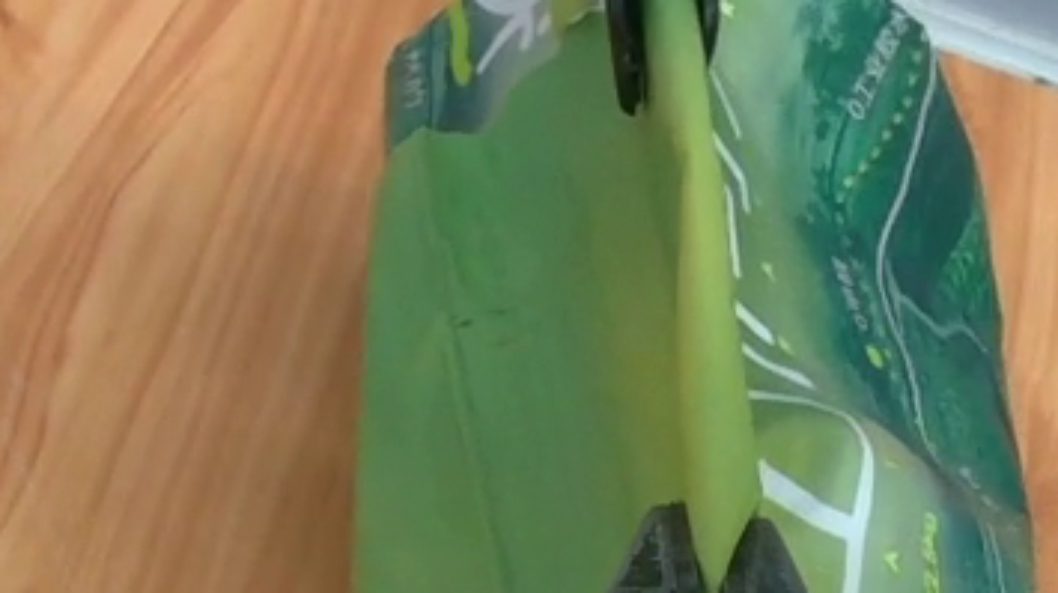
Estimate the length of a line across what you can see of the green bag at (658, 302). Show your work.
Physical span ≈ 12.7 cm
Edges: (367, 322), (995, 279)
Span in the image = √((995 − 367)² + (322 − 279)²) = 629 px
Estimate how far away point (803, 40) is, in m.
0.236
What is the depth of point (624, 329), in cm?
16.9
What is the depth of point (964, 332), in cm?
25.9
